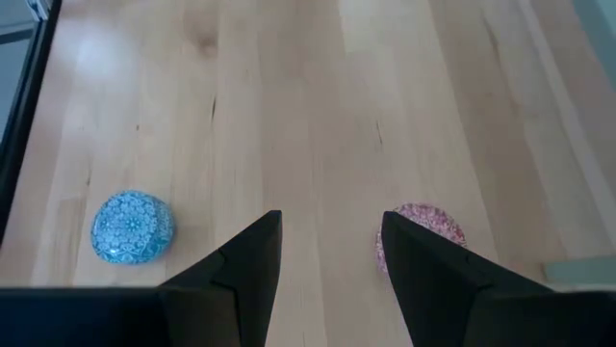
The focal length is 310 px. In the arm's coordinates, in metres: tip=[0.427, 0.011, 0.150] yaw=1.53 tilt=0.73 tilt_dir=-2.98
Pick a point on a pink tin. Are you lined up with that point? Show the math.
Pink tin: pixel (434, 220)
Where the gripper would land if lowered straight down: (354, 260)
Offset right in the picture ~ 0.059 m
Offset up in the picture ~ 0.024 m
Picture right, in the arm's axes = (cos(yaw), sin(yaw)) = (cos(1.53), sin(1.53)) = (0.041, 0.999)
Picture up, in the arm's axes = (-sin(yaw), cos(yaw)) = (-0.999, 0.041)
Move = offset right * picture right + offset up * picture up = 0.059 * (0.041, 0.999) + 0.024 * (-0.999, 0.041) = (-0.022, 0.060) m
New position = tip + move = (0.427, 0.011) + (-0.022, 0.060) = (0.405, 0.071) m
Distance to move = sqrt((-0.022)**2 + 0.060**2) = 0.064 m
Lined up (within 0.02 m)? 0.064 >= 0.02, so no
